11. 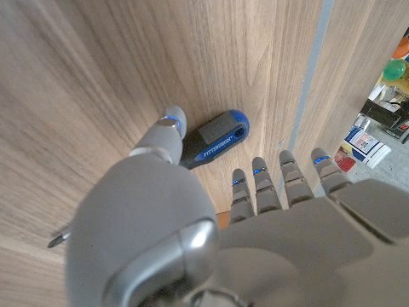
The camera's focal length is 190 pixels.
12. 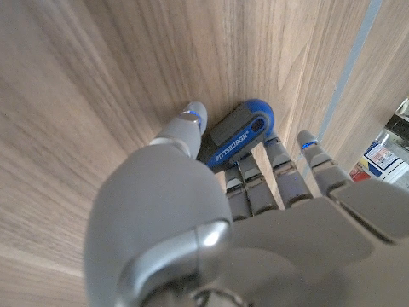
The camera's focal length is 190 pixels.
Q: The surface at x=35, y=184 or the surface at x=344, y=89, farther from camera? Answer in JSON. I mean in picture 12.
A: {"result": "surface at x=344, y=89"}
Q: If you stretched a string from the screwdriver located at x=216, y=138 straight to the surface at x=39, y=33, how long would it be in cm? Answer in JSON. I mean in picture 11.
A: {"result_cm": 12.7}
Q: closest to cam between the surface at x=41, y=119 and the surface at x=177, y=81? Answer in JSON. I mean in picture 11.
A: {"result": "surface at x=41, y=119"}
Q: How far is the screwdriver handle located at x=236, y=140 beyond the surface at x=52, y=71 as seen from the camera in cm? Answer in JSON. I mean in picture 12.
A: {"result_cm": 3.7}
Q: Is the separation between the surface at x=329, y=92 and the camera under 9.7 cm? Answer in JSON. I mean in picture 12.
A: {"result": false}
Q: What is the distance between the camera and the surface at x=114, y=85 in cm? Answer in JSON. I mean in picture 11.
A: {"result_cm": 13.8}
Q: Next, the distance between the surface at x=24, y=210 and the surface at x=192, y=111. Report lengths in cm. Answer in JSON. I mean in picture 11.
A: {"result_cm": 15.1}
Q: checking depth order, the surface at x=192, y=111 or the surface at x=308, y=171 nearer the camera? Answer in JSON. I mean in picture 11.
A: {"result": "surface at x=192, y=111"}
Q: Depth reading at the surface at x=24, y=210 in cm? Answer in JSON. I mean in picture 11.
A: {"result_cm": 16.0}
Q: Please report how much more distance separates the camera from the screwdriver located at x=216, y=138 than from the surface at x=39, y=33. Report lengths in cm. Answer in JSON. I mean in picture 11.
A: {"result_cm": 7.3}
